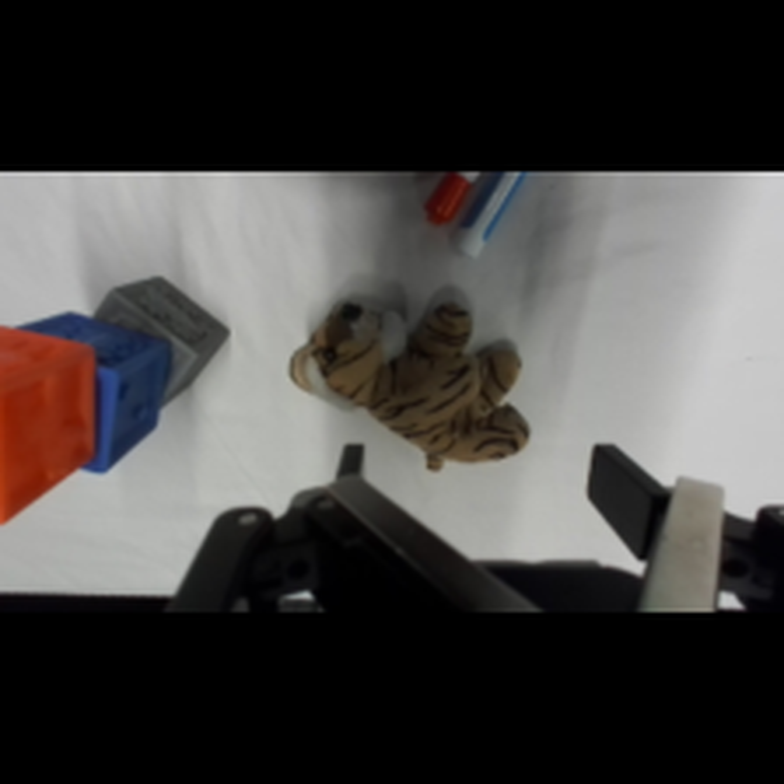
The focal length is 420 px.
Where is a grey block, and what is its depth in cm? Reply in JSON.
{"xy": [152, 306], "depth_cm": 24.1}
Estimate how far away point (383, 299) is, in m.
0.276
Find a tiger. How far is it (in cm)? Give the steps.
Location: (446, 400)
Opposite edges: (331, 315), (527, 439)
Size in pixels = √((527 − 331)² + (439 − 315)²) = 232 px
True size ≈ 14.0 cm
Distance = focal length × true size ÷ size in pixels = 420 × 14.0 ÷ 232 = 25.3 cm
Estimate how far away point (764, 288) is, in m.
0.274
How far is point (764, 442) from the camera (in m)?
0.315
